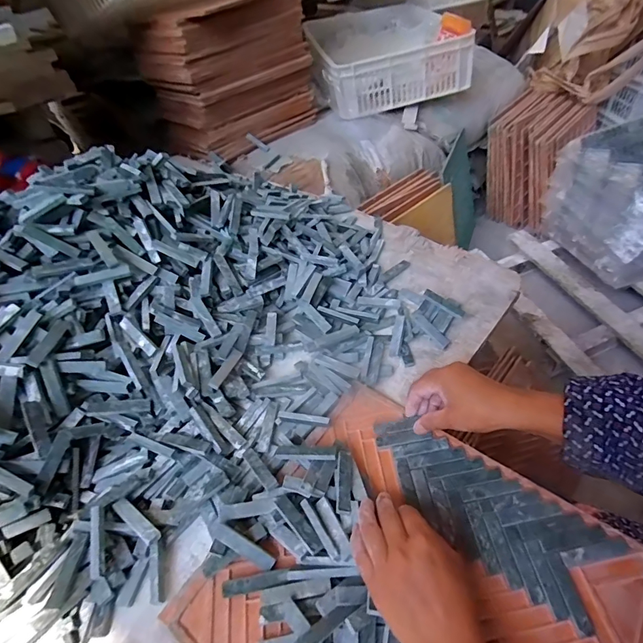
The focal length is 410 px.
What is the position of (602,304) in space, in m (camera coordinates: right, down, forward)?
(0.746, -0.044, 1.028)

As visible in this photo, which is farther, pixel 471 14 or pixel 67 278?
pixel 471 14

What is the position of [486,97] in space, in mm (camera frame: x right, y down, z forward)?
(558, -751, 1351)

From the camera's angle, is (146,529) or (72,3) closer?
(146,529)

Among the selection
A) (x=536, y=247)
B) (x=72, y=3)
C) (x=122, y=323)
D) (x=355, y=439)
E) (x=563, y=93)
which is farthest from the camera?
(x=563, y=93)

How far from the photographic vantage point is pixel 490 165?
135.4 centimetres

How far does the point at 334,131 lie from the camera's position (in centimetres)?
112.9

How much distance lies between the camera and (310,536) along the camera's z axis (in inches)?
15.22

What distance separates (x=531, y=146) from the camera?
4.074ft

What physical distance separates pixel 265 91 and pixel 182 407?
0.861 meters

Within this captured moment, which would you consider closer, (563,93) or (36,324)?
(36,324)

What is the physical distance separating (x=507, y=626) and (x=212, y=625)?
0.259 meters

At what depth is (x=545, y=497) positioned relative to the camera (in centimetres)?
40.0

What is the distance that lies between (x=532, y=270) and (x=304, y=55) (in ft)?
2.830

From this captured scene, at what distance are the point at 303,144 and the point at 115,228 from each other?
641 millimetres

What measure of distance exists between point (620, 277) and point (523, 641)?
3.362ft

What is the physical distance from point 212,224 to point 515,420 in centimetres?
49.9

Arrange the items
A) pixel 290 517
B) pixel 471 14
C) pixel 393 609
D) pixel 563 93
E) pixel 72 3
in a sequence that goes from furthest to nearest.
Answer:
pixel 471 14, pixel 563 93, pixel 72 3, pixel 290 517, pixel 393 609

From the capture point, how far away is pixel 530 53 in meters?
1.486

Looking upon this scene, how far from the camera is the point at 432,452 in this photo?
0.440m

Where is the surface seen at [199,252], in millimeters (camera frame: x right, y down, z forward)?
(-164, -94, 592)

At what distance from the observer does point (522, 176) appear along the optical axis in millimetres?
1312

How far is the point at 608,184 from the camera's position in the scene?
3.153ft
